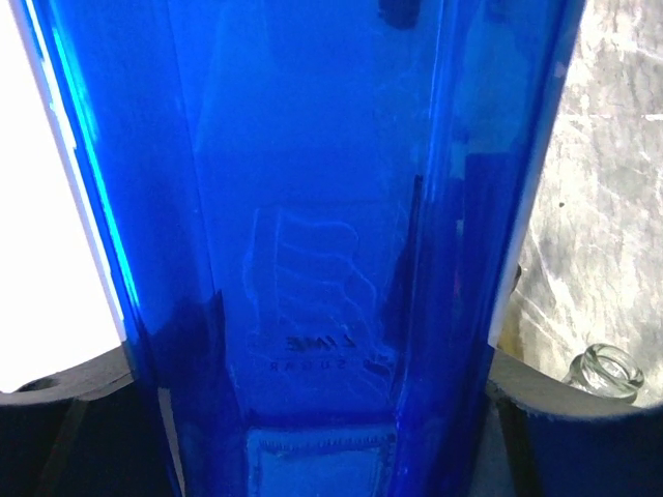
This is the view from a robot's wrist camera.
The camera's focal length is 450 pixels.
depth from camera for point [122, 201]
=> I'd say 2.6 inches.
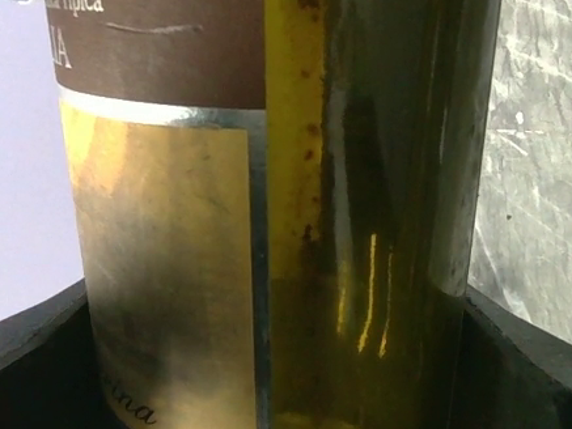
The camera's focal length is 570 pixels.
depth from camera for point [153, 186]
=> I'd say 3.0 inches.
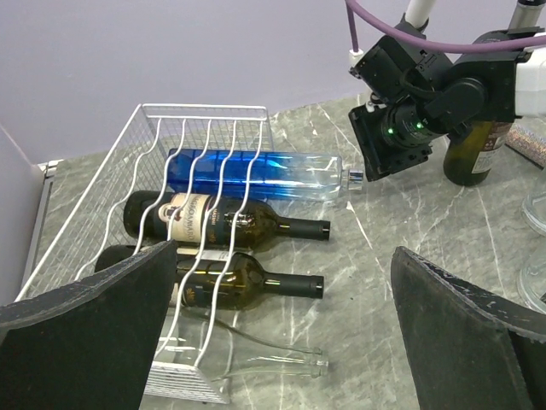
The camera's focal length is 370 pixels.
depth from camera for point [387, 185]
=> I'd say 24.2 inches.
